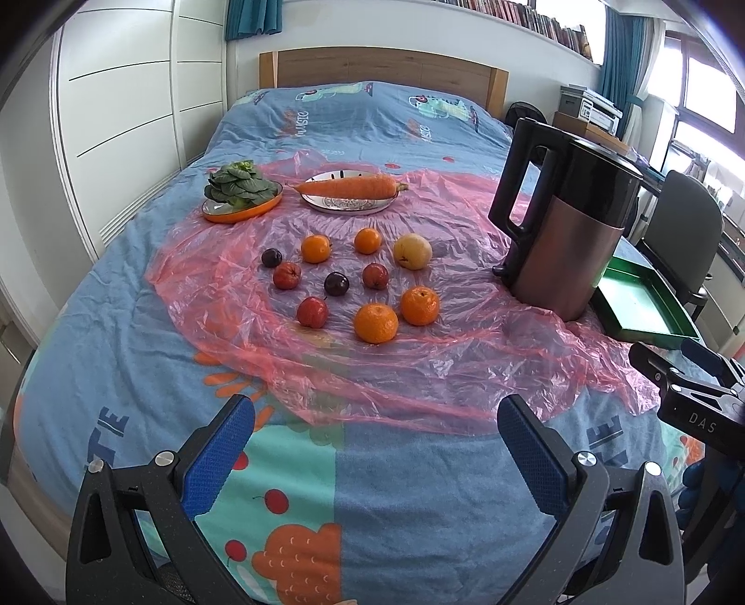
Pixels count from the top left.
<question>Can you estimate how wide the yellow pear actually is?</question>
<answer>About 53 mm across.</answer>
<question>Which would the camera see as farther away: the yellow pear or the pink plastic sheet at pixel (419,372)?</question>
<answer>The more distant is the yellow pear.</answer>
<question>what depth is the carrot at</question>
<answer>Around 492 mm.</answer>
